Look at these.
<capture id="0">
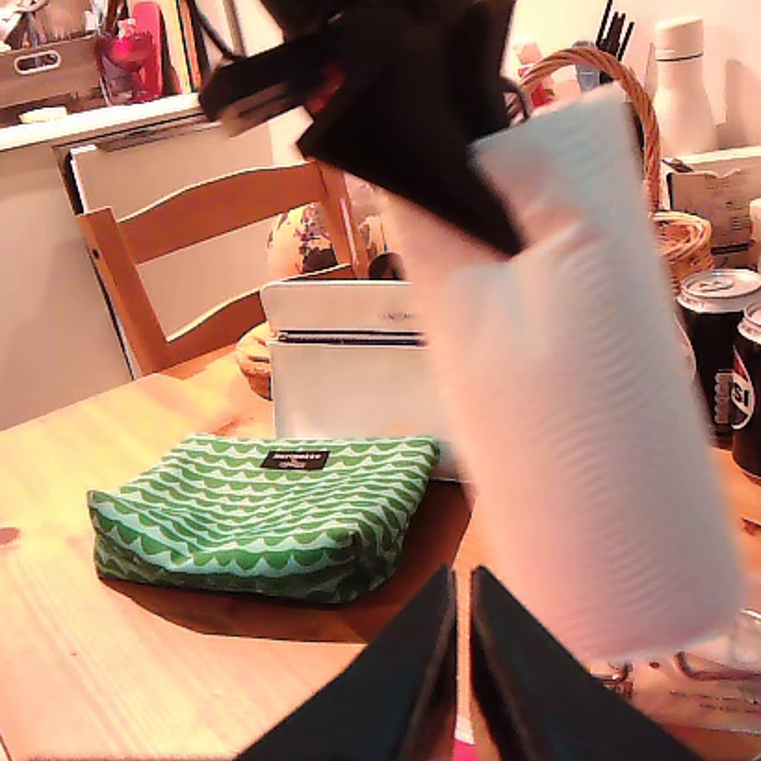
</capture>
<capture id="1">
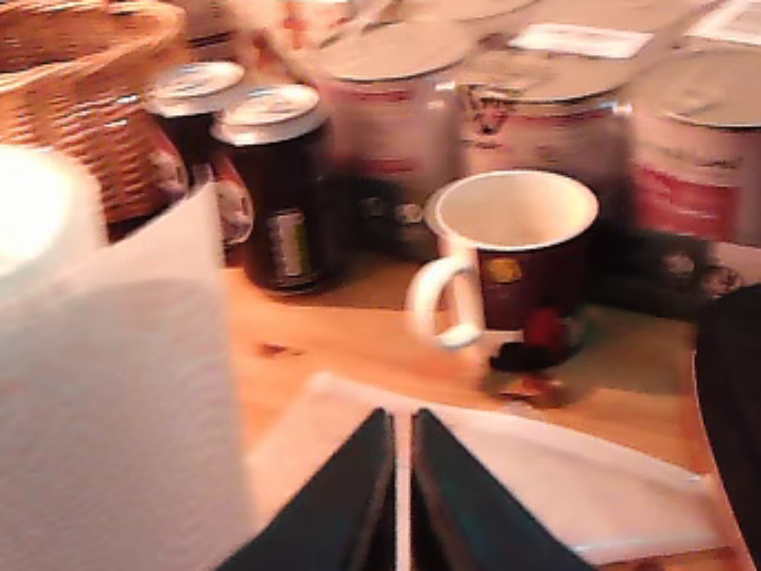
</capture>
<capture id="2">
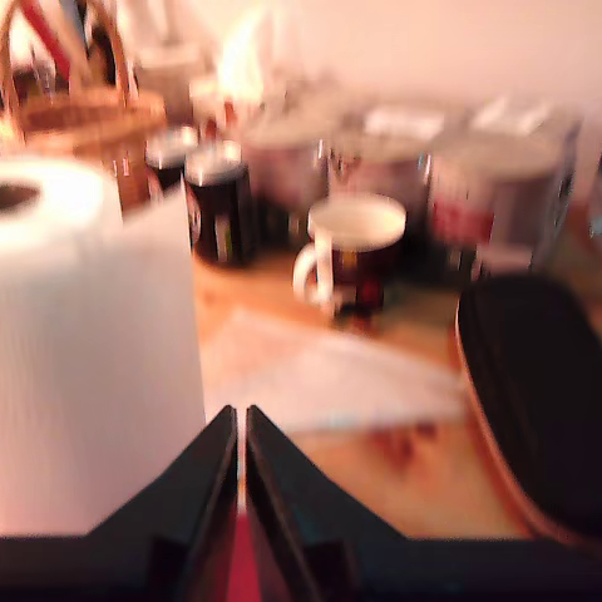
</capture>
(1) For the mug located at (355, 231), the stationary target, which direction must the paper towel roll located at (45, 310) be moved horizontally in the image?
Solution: right
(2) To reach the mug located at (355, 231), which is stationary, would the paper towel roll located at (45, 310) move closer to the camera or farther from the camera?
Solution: farther
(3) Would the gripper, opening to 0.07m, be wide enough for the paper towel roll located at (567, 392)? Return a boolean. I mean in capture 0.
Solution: false
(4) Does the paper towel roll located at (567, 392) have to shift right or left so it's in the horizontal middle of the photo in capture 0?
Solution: left
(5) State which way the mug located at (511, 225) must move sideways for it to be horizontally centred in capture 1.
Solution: left
